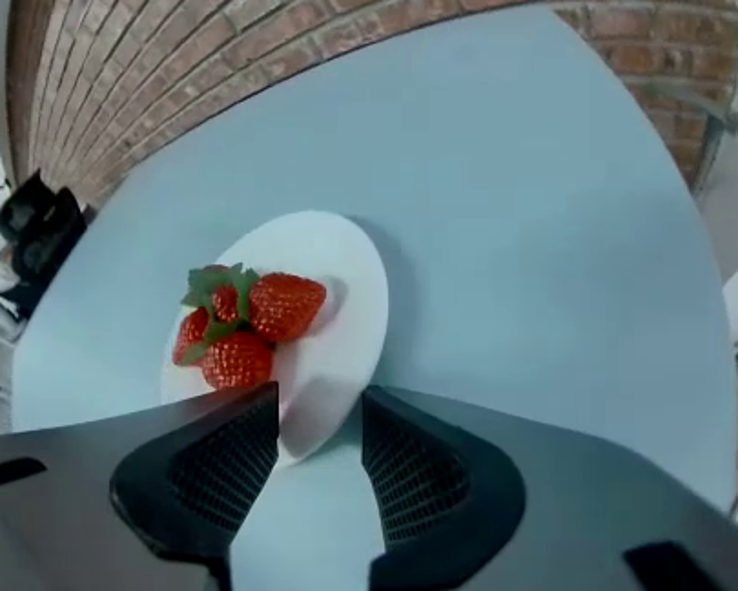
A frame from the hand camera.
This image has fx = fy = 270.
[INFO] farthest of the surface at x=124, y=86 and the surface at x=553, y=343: The surface at x=124, y=86
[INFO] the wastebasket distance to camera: Wastebasket not visible
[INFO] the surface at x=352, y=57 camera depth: 32.1 centimeters
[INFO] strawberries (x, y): x=250, y=325
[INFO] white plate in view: Yes
